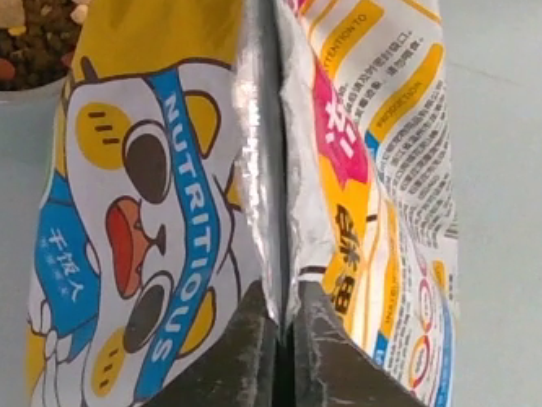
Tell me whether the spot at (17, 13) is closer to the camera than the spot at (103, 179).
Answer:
no
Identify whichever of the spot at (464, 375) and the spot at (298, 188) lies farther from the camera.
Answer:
Between the spot at (464, 375) and the spot at (298, 188), the object deeper in the scene is the spot at (464, 375).
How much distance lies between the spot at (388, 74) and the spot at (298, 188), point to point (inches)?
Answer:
The spot at (298, 188) lies at a distance from the spot at (388, 74) of about 3.9 in.
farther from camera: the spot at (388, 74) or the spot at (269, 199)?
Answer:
Between the spot at (388, 74) and the spot at (269, 199), the one lying at greater depth is the spot at (388, 74).
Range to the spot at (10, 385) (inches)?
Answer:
The camera sees the spot at (10, 385) at a depth of 15.2 in.
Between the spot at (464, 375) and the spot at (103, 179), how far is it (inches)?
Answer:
Between the spot at (103, 179) and the spot at (464, 375), the distance is 9.6 in.
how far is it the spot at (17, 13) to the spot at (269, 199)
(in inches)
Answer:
The actual distance between the spot at (17, 13) and the spot at (269, 199) is close to 12.1 in.
